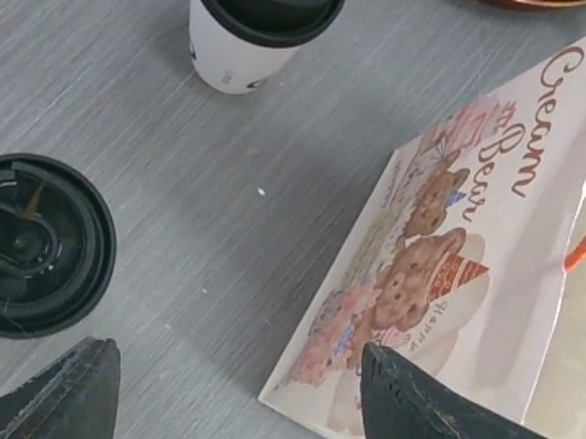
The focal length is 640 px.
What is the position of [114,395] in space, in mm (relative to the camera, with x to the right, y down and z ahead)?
(-41, 41, 143)

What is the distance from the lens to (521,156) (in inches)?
11.29

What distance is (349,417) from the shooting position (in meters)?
0.287

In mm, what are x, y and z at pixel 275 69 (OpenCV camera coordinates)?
(-12, -95, 417)

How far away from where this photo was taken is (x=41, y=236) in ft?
0.961

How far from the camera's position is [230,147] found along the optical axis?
453mm

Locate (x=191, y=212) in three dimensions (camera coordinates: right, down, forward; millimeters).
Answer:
(-70, -5, 437)

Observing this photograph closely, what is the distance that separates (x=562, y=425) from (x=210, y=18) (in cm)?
28.7

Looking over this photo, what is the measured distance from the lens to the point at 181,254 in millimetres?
429

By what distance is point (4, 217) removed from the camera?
29.0 cm

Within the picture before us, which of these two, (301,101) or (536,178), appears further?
(301,101)

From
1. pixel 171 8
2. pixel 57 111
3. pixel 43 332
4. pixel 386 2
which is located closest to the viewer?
pixel 43 332

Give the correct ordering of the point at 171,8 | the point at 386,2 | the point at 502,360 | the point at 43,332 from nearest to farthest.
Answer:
1. the point at 502,360
2. the point at 43,332
3. the point at 171,8
4. the point at 386,2

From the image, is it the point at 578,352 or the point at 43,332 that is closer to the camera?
the point at 43,332

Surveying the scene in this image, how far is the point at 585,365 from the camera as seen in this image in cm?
35.3

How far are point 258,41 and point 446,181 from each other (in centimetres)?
12.7

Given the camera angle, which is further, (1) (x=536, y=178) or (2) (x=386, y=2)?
(2) (x=386, y=2)

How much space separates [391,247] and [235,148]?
14.6 centimetres

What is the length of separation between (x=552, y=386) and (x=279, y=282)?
7.25 inches

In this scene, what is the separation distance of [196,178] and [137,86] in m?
0.074

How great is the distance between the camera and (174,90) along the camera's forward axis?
45.0 cm

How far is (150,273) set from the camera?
0.421m

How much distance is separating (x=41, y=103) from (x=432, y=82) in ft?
0.944
